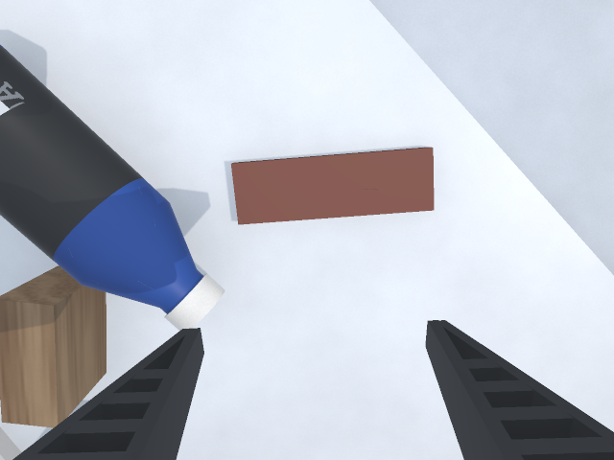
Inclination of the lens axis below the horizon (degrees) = 77
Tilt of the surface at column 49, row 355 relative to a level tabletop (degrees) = 0
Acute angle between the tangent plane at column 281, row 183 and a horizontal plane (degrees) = 0
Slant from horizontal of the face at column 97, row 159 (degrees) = 67
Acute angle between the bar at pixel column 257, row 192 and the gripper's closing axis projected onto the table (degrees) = 3
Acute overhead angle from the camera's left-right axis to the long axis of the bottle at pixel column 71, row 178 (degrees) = 45
